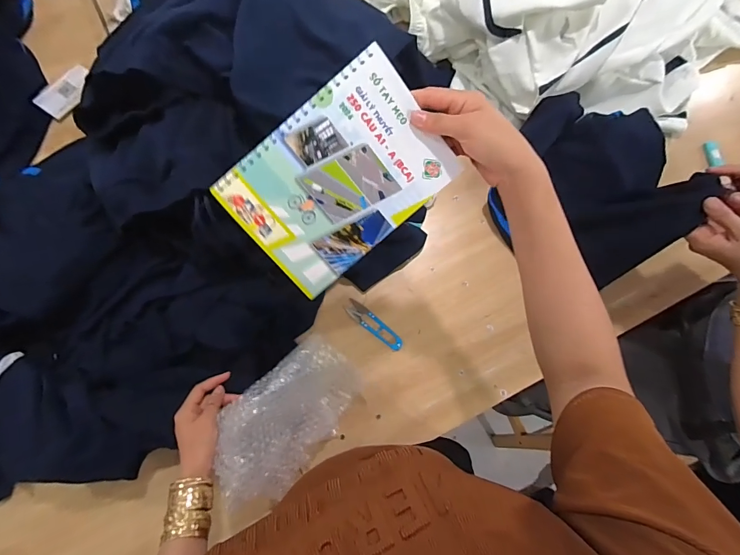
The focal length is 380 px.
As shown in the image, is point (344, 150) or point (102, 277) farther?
point (102, 277)

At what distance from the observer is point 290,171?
0.364 meters

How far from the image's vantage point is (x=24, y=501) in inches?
23.57

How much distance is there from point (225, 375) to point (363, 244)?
32.6 centimetres

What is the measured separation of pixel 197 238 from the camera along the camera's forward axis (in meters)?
0.470

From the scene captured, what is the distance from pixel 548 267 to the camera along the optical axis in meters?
0.363

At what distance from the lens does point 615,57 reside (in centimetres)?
65.1

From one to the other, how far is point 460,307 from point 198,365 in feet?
1.409

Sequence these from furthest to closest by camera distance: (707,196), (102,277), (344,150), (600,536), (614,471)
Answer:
(102,277) > (707,196) > (344,150) > (614,471) > (600,536)

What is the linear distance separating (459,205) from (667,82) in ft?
1.513

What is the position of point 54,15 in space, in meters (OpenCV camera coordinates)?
(-0.660, -0.550, 0.796)

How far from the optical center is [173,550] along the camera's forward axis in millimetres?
427

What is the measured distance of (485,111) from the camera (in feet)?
1.123

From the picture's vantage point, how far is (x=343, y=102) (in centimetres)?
35.4

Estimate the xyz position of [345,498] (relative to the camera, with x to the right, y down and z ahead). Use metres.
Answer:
(-0.017, 0.153, 0.264)

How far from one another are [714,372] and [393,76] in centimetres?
63.5

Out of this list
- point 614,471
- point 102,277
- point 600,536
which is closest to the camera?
point 600,536

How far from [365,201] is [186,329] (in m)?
0.340

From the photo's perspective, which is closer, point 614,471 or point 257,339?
point 614,471

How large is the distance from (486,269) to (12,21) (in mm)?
1041

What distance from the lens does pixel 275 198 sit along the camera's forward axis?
369 millimetres

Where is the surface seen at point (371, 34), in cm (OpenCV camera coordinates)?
(0.2, -32.6, 50.9)

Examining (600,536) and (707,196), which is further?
(707,196)
